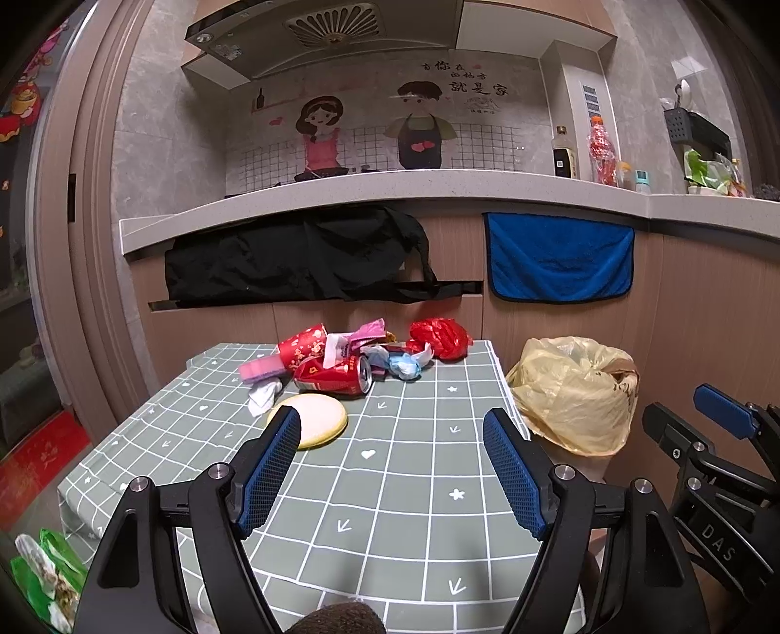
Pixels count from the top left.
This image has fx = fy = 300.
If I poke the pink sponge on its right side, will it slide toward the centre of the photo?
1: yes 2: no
2
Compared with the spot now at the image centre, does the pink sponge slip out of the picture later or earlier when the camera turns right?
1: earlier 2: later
1
